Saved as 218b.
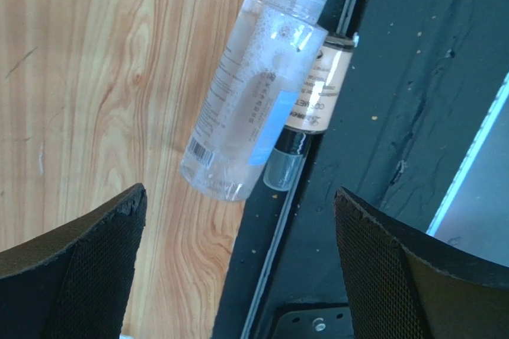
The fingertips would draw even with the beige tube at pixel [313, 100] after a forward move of 7.0 cm.
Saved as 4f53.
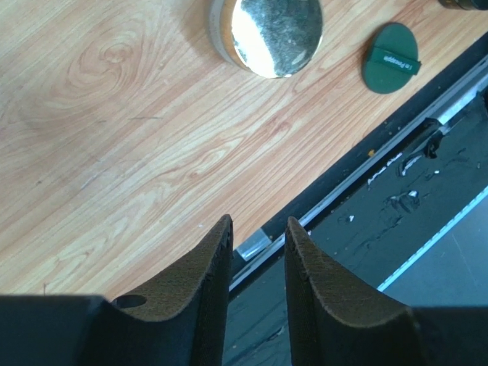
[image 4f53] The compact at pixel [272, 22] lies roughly 11.5 cm from the fingertips.
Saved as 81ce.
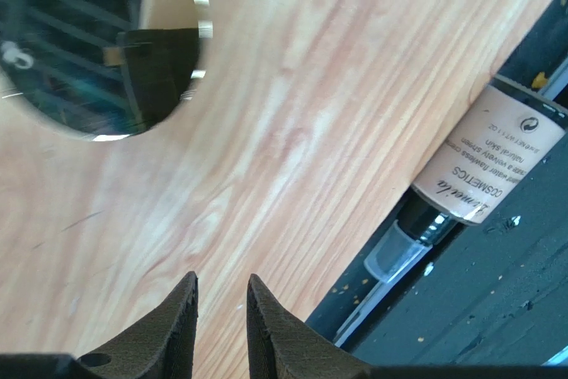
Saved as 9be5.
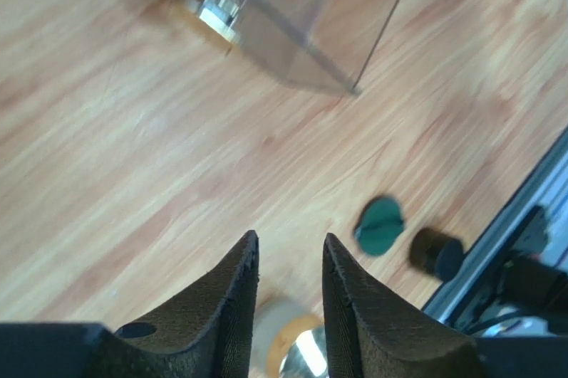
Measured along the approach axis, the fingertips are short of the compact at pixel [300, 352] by 2.9 cm.
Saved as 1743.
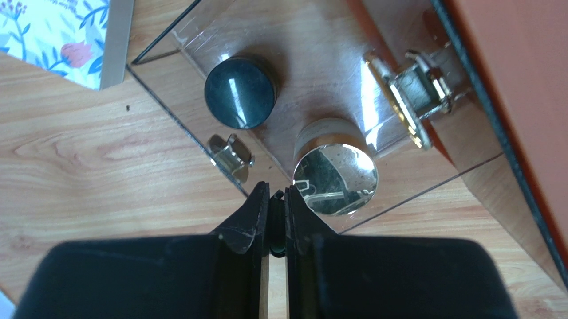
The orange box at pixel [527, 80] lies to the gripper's right.
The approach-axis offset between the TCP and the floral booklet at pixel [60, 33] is 9.6 cm.
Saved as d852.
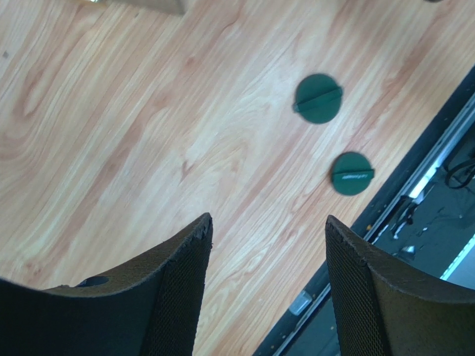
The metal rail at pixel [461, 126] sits 34.9 cm from the gripper's fingertips.
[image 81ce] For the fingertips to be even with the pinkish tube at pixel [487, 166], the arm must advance 3.9 cm.
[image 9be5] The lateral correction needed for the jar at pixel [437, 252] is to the right.
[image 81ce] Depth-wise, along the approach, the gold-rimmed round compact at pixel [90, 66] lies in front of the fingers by 1.3 cm.
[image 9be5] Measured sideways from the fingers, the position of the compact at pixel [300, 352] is 0.6 cm to the right.
